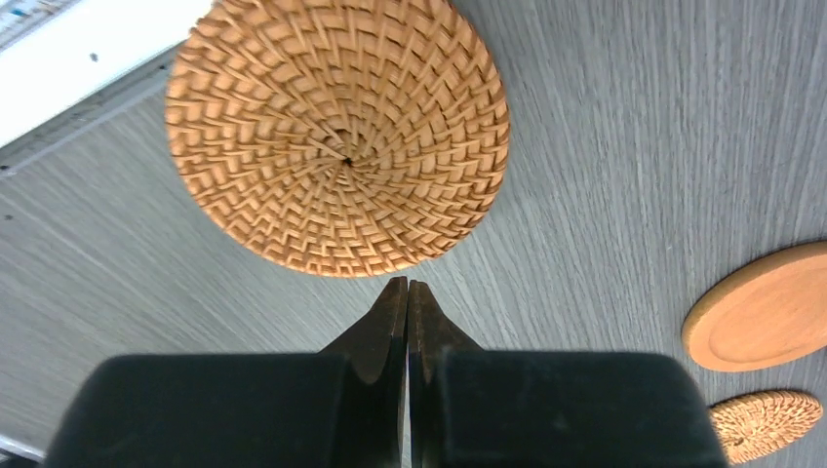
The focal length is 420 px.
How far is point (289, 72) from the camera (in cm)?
11.9
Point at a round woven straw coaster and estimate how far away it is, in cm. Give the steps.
Pixel: (336, 111)
Opposite edges: (170, 138), (507, 138)
Span in the image = 507 - 170 = 337 px
Real span ≈ 10.4 cm
Depth = focal length * real span / span in the image = 420 * 10.4 / 337 = 13.0 cm
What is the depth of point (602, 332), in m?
0.213
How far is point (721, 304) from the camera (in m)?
0.195
